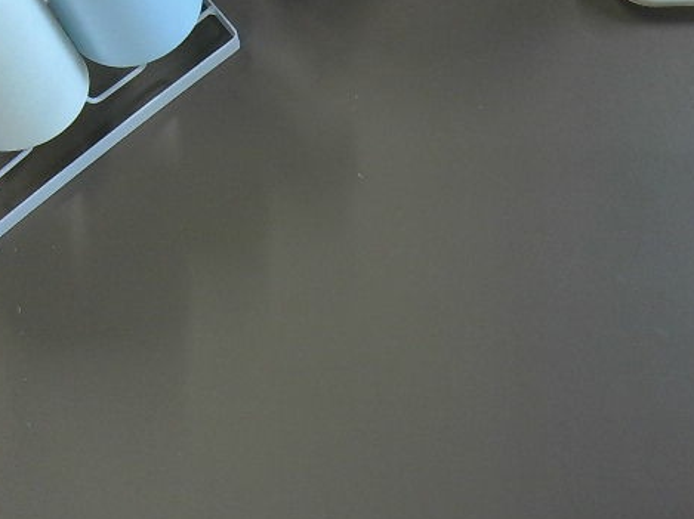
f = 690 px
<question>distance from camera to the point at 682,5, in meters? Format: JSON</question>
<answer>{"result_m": 0.449}</answer>
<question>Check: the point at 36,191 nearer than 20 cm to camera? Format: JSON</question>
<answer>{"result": false}</answer>
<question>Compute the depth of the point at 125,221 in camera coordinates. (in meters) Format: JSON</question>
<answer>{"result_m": 0.423}</answer>
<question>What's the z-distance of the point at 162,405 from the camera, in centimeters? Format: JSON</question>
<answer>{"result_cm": 40.4}</answer>
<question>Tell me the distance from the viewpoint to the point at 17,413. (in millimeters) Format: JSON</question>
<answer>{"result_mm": 402}</answer>
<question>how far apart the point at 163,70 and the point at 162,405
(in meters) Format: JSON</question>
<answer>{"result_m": 0.210}</answer>
